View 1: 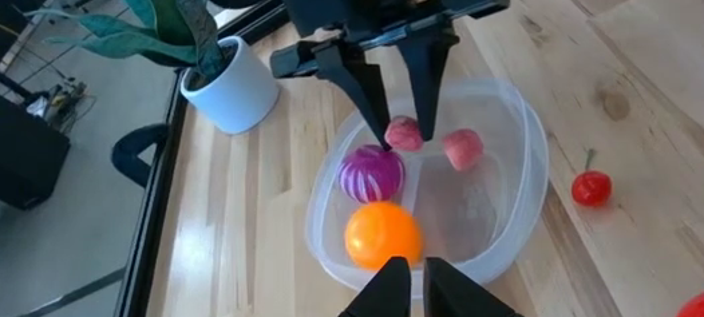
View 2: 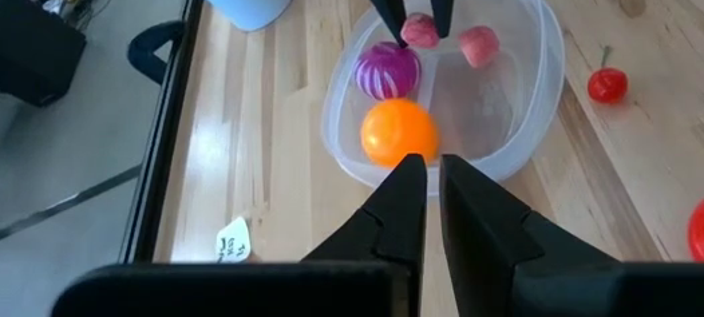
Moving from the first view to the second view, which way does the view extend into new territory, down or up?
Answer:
down
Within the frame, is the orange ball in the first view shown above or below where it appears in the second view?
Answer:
below
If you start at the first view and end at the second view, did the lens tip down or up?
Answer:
down
